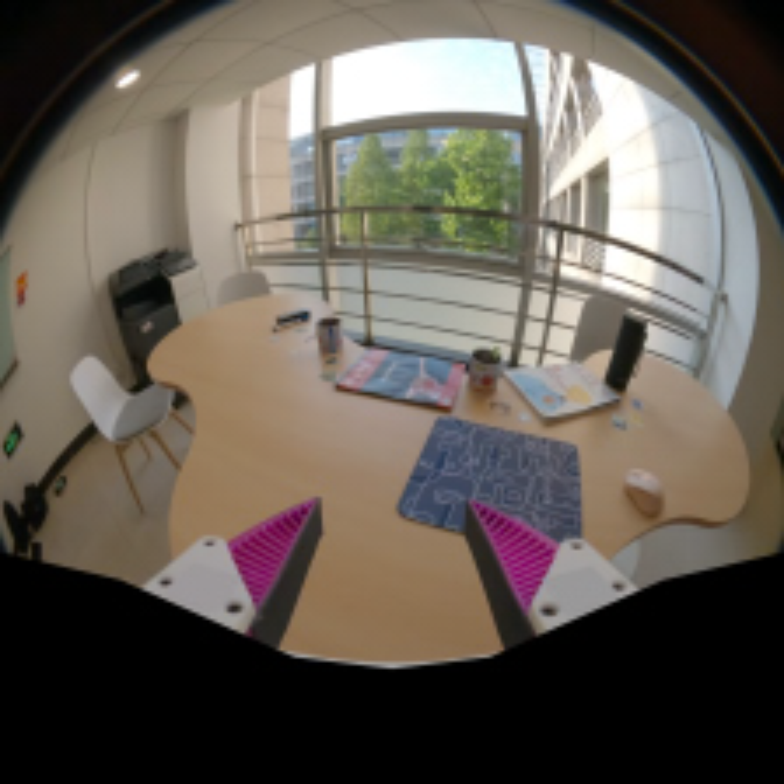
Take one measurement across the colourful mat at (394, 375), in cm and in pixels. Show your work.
Physical size ≈ 27.4 cm
Edges: (350, 367), (457, 387)
Apparent size = √((457 − 350)² + (387 − 367)²) = 109 px
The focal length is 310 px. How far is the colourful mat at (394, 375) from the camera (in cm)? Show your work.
Distance = focal length × physical size / apparent size = 310 × 27.4 / 109 = 77.9 cm
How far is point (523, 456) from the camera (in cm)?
52.4
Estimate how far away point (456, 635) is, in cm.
28.0
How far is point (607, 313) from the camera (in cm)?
123.9
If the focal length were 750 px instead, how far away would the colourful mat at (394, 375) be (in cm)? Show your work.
Distance = focal length × physical size / apparent size = 750 × 27.4 / 109 = 188.5 cm
